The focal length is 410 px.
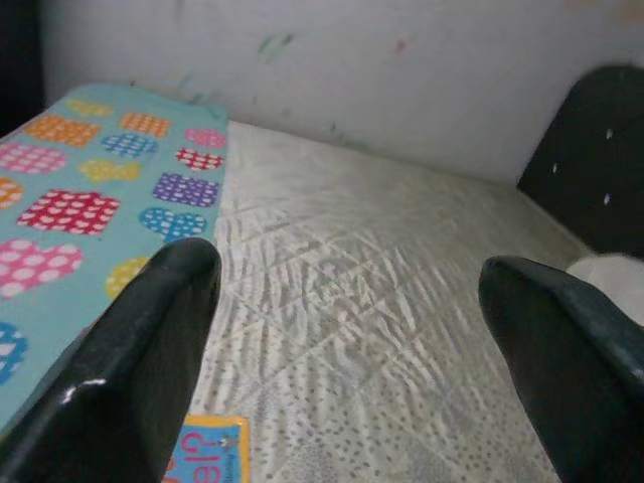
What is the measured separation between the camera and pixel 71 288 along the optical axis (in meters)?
0.563

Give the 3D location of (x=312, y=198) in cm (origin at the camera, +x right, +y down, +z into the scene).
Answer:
(-3.5, -11.5, 103.5)

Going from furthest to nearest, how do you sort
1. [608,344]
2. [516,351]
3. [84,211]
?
1. [84,211]
2. [516,351]
3. [608,344]

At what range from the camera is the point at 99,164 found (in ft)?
2.803

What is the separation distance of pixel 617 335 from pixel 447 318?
739mm

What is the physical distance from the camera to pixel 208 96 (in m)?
1.338

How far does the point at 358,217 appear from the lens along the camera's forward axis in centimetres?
101.6

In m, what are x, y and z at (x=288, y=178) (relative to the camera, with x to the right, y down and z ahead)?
(-0.101, -0.176, 1.093)

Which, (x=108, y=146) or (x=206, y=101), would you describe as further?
(x=206, y=101)

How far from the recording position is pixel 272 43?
1290mm

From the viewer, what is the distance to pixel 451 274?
0.917m

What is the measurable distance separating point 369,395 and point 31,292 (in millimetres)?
473

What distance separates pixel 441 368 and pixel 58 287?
0.573 metres

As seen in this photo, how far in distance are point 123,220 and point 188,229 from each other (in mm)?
112

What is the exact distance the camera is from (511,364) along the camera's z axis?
0.089 metres

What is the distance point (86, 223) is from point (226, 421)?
1.422ft

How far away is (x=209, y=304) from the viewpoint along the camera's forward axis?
0.307 ft

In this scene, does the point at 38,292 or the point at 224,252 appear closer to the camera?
the point at 38,292

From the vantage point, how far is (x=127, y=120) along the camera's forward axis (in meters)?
1.068

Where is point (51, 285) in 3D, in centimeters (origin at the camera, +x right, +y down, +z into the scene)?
(-37.6, 5.5, 55.8)

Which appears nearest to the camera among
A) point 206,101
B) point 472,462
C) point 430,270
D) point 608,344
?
point 608,344

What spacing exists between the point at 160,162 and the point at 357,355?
646mm

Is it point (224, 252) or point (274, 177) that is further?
point (274, 177)
